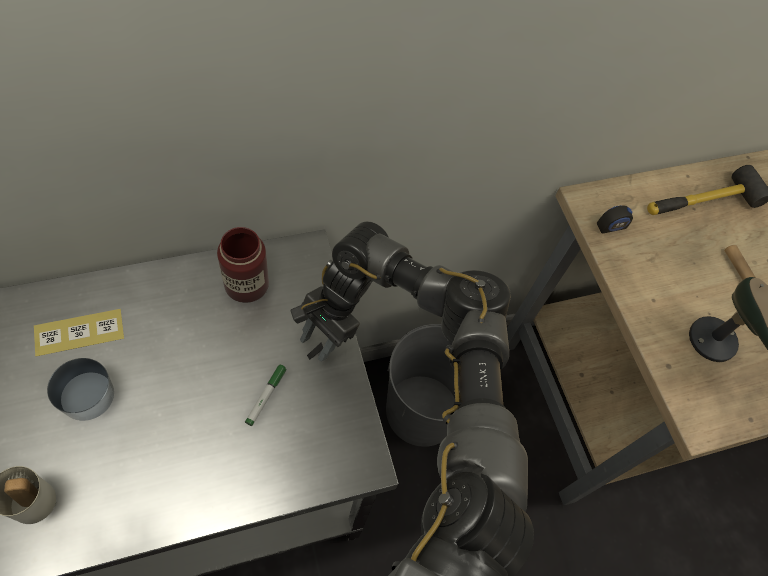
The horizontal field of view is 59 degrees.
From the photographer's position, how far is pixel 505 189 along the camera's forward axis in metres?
1.641

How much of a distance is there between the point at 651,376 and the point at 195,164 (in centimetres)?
104.3

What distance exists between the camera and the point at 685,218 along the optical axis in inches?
66.43

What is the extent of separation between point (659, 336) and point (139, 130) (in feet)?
3.796

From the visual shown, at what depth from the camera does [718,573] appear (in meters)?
2.121

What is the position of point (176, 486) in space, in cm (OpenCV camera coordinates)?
(-38.6, 36.9, 126.0)

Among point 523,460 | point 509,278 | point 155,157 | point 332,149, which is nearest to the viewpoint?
point 523,460

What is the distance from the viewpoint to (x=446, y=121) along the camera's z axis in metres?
1.353

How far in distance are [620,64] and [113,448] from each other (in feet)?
4.057

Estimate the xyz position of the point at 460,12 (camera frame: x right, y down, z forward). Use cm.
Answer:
(12.6, -45.4, 111.7)

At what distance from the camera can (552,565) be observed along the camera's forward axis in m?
2.083

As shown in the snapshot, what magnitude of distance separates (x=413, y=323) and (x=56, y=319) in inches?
44.07

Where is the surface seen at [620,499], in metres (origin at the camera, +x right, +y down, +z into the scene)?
(0.768, 0.687, 2.202)

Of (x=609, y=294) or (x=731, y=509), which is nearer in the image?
(x=609, y=294)

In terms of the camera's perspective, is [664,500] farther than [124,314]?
Yes

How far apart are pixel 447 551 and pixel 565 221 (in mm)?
1316

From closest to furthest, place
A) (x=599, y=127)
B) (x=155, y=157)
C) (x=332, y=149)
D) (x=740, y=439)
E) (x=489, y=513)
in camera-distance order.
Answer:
(x=489, y=513)
(x=155, y=157)
(x=332, y=149)
(x=740, y=439)
(x=599, y=127)

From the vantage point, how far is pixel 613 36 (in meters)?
1.272

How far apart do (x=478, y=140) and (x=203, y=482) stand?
2.890 ft

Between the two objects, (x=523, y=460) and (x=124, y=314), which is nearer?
(x=523, y=460)

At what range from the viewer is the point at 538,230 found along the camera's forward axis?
1.878 metres

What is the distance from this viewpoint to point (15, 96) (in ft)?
3.339

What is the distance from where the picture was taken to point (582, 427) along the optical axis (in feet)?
6.717
